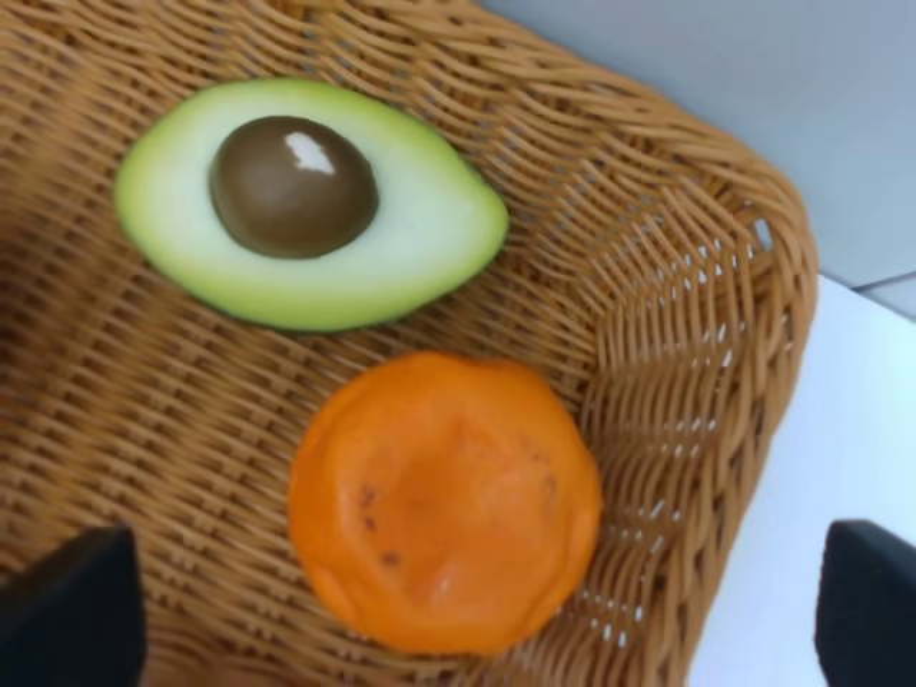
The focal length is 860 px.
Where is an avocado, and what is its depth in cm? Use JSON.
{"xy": [309, 202], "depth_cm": 19.8}
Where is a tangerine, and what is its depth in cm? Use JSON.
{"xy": [442, 501], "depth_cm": 18.7}
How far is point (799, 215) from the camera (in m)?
0.218
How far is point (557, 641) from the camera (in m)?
0.223
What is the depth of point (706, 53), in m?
0.219
